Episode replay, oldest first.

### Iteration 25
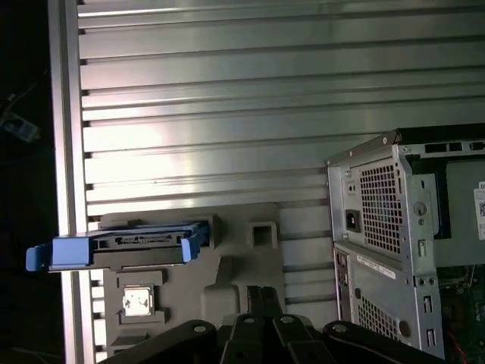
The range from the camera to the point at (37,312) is 117.8 cm.

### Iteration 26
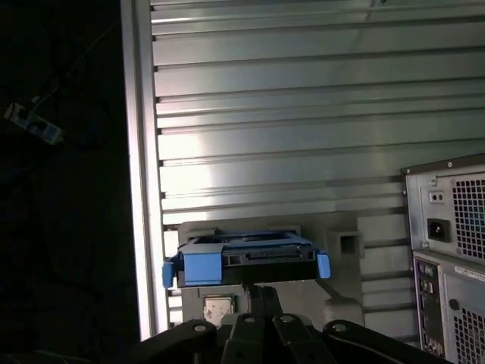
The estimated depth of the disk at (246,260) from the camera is 21.4 cm.
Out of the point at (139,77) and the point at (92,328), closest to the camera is the point at (139,77).

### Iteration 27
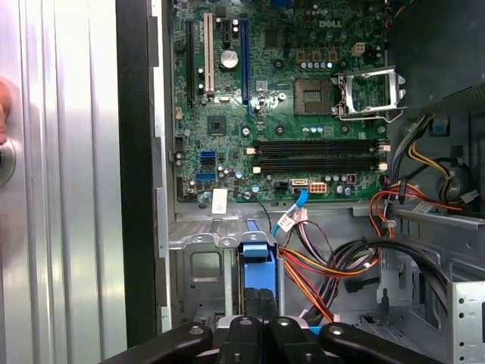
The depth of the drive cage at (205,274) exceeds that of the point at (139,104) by 17.5 cm.
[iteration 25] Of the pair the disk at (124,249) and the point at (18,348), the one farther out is the point at (18,348).
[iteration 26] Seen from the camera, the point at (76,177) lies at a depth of 119.0 cm.
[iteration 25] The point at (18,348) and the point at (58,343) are 15.5 cm apart.
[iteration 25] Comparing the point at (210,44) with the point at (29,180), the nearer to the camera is the point at (210,44).
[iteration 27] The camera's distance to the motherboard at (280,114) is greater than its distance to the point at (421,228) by 5.3 cm.
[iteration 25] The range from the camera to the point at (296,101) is 38.2 cm.
